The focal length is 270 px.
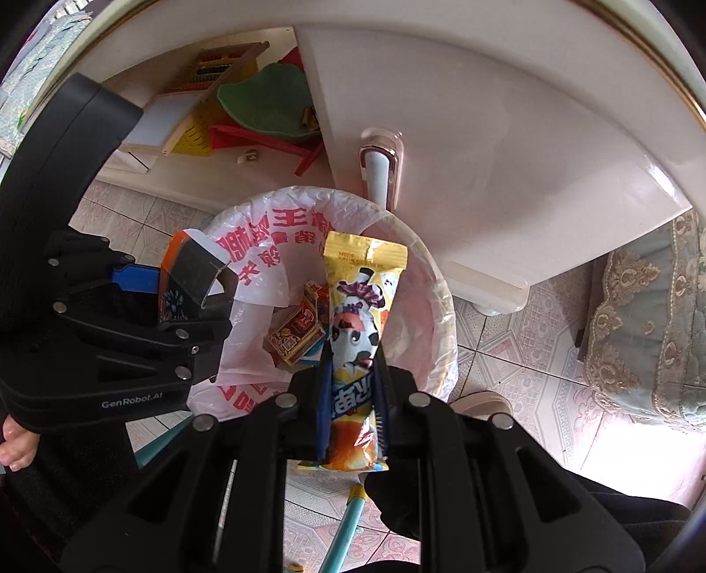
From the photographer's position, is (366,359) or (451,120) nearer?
(366,359)

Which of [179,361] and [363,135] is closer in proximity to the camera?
[179,361]

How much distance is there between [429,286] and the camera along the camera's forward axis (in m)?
0.204

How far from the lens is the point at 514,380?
400mm

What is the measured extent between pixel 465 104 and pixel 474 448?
15.3cm

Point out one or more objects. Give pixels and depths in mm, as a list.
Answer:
- yellow wrapper [358,326]: 112 mm

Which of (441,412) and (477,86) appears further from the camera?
(477,86)

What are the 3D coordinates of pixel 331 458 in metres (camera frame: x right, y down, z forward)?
(-0.009, 0.071, 0.093)

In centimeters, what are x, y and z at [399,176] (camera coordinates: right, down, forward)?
(3.6, -8.4, 19.8)

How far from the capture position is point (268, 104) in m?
0.394

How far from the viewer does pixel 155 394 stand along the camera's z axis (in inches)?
2.76

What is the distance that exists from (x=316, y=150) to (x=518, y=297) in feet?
1.081

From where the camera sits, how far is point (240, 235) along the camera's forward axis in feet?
0.782

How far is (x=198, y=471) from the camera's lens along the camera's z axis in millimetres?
44

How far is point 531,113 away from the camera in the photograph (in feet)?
0.311

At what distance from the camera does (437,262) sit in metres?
0.342

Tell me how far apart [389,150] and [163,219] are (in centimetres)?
60.0

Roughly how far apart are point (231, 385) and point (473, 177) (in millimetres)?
294
